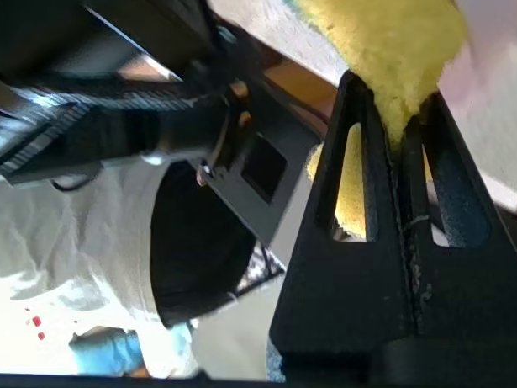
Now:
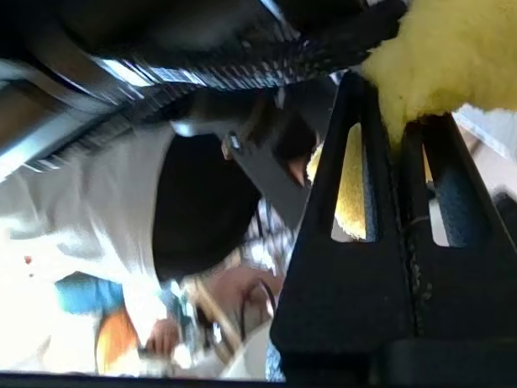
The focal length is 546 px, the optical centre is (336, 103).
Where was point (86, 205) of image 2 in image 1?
[83, 255]
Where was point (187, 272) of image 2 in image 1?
[192, 314]
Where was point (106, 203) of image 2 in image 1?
[102, 249]
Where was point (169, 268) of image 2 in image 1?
[173, 311]
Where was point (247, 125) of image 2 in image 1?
[215, 152]
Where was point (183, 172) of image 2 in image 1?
[175, 212]
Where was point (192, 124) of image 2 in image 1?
[164, 156]
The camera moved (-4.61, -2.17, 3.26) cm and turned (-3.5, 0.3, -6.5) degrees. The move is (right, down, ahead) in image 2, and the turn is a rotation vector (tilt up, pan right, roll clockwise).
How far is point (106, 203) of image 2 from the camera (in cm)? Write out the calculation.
Same point in image 1: (102, 249)
Lens distortion: small
Corrected for the turn = (102, 249) rotated by (3.5, -0.3, 6.5) degrees = (89, 187)
Shift in x = 89 - 106 = -17 px
Pixels from centre = 89 - 336 = -247 px
Depth = (focal length * move right - pixels from centre * move ahead) / shift = (546 * (-4.61) - (-247) * 3.26) / (-17) = (-2517.06 - (-805.22)) / (-17) = -1711.84 / (-17) = 100.7 cm
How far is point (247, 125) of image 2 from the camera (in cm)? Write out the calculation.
Same point in image 1: (215, 152)
Lens distortion: small
Corrected for the turn = (215, 152) rotated by (3.5, -0.3, 6.5) degrees = (209, 104)
Shift in x = 209 - 247 = -38 px
Pixels from centre = 209 - 336 = -127 px
Depth = (focal length * move right - pixels from centre * move ahead) / shift = (546 * (-4.61) - (-127) * 3.26) / (-38) = (-2517.06 - (-414.02)) / (-38) = -2103.04 / (-38) = 55.3 cm
